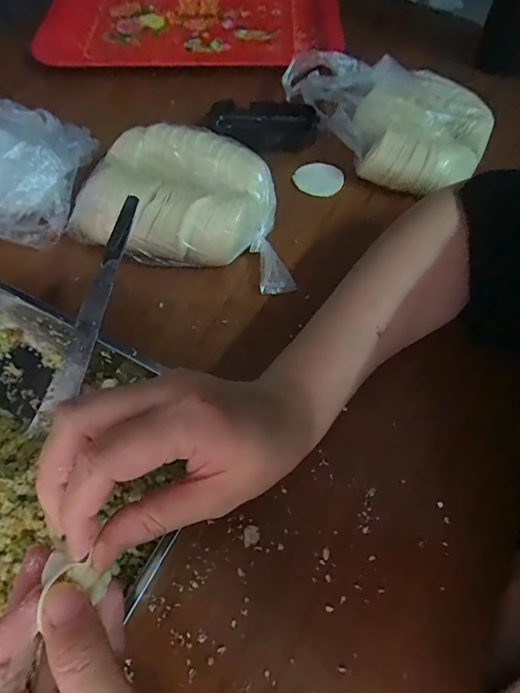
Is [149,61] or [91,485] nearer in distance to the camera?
[91,485]

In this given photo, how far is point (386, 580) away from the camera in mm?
258

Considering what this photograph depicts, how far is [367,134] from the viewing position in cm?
42.2

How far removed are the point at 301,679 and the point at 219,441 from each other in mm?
153

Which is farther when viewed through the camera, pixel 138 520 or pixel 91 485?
pixel 138 520

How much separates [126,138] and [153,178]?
0.06 meters

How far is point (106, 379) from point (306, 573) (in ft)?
0.61

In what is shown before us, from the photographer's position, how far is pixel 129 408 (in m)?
0.19

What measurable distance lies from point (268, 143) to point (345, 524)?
39.3cm

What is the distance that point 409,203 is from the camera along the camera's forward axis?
1.355 feet

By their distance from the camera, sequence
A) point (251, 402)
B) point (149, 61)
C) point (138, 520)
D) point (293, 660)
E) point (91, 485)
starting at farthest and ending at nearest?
point (149, 61) > point (293, 660) > point (251, 402) > point (138, 520) > point (91, 485)

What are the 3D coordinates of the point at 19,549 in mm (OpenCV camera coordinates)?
(-124, 104, 221)

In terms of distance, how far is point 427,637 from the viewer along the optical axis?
0.24 metres

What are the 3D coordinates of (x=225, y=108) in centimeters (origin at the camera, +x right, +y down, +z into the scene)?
(-3.7, -25.9, 46.8)

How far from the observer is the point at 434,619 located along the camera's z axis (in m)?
0.25

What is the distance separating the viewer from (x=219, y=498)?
0.668 ft

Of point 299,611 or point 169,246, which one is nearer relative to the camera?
point 299,611

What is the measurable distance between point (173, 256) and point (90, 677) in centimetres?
27.7

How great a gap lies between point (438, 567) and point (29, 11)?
1.13 meters

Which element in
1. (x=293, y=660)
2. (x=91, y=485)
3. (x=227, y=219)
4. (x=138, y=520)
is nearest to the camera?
(x=91, y=485)

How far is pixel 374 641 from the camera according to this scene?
24.3 cm

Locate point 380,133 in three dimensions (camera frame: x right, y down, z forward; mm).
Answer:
(116, -205, 415)

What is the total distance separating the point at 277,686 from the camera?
23.3cm
